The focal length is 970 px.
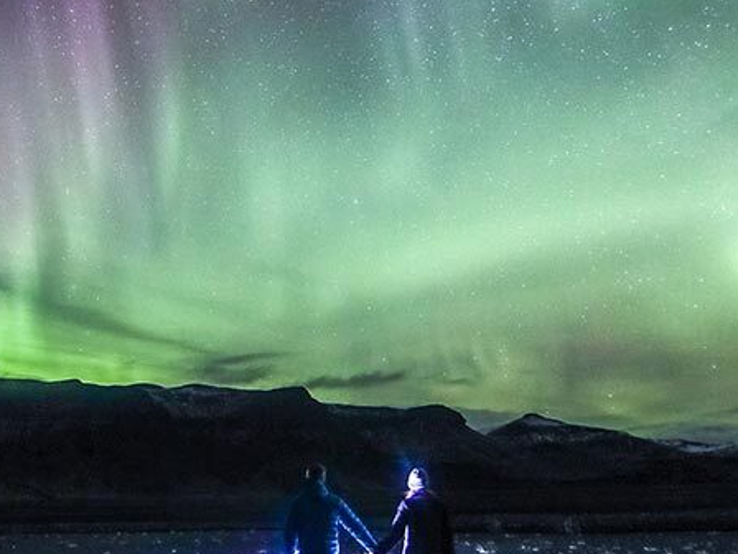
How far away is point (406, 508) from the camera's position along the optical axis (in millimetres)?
11185

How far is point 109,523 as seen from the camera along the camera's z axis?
66.5 meters

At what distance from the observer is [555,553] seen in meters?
33.3

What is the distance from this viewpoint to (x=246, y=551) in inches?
1397

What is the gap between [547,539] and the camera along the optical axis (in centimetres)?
4184

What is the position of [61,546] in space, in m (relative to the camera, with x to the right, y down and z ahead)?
(-13.31, 11.71, 40.76)

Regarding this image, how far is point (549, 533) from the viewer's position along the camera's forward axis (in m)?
47.7

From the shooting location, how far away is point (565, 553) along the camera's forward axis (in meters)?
33.3

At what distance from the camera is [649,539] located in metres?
41.4

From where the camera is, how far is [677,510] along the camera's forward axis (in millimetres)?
78135
